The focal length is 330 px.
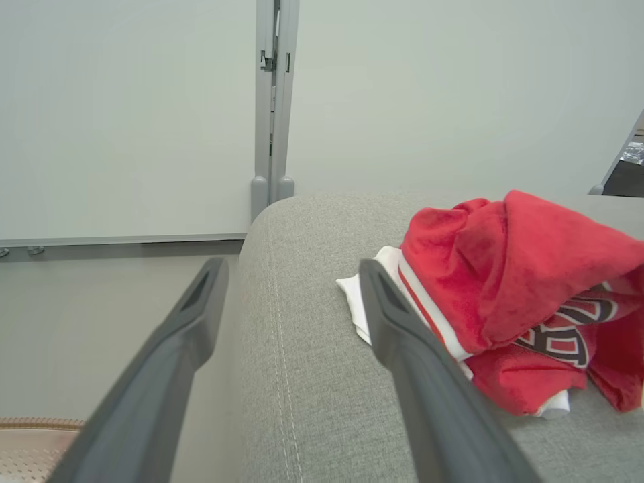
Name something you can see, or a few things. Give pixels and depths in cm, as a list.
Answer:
- seat [308,376]: 23.5 cm
- grey post [265,100]: 68.1 cm
- bin [639,170]: 107.6 cm

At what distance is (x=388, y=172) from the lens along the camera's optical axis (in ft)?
2.769

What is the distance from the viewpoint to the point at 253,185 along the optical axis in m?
0.765

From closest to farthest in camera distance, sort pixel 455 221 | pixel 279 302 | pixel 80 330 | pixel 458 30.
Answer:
pixel 455 221 → pixel 279 302 → pixel 80 330 → pixel 458 30

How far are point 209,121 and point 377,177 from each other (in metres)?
0.422

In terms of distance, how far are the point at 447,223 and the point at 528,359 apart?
9.6cm

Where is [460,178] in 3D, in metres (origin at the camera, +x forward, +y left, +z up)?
(0.906, -0.359, 0.164)

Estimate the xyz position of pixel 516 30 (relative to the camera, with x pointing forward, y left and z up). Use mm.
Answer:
(731, -414, 450)

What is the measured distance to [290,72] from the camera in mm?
663

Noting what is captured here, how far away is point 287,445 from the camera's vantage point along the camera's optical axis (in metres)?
0.205

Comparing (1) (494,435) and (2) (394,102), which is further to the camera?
(2) (394,102)

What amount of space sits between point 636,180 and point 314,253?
4.113 feet

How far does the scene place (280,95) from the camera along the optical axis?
0.682 metres

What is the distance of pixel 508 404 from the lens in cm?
18.9

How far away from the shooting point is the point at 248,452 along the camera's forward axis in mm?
225

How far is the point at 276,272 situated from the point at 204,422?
1.128 ft

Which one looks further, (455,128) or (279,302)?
(455,128)

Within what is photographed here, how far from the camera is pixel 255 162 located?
0.747 metres
